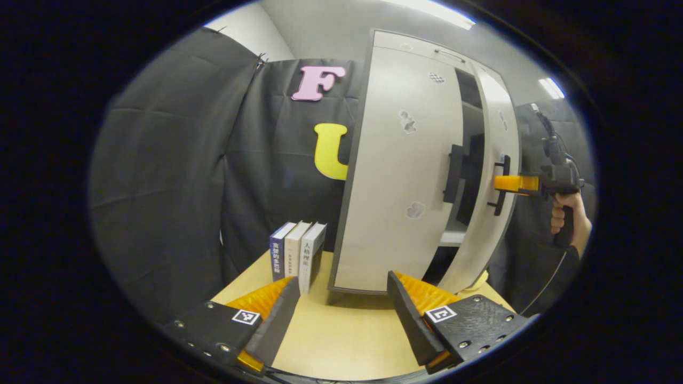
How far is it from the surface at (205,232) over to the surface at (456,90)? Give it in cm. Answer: Around 123.7 cm, point to point.
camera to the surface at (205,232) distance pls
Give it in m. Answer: About 0.676 m from the camera.
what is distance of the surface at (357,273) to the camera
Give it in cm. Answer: Around 42.5 cm.
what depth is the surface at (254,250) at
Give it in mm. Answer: I'd say 910 mm.
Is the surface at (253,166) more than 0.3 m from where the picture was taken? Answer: yep
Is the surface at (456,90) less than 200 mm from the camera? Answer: nope
